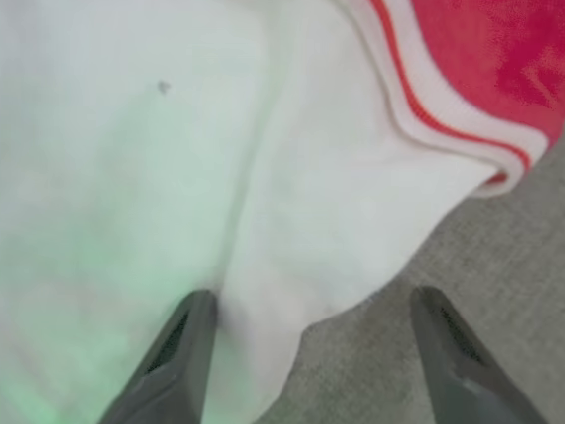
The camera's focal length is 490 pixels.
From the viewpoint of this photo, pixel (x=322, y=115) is 109mm away.
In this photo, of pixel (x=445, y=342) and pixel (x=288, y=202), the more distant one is pixel (x=288, y=202).
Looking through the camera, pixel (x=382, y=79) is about 108mm away.
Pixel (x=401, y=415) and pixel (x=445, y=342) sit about 38mm from each other.
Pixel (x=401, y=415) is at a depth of 115mm.
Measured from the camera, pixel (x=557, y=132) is 115mm away.
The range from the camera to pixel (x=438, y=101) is 107mm.
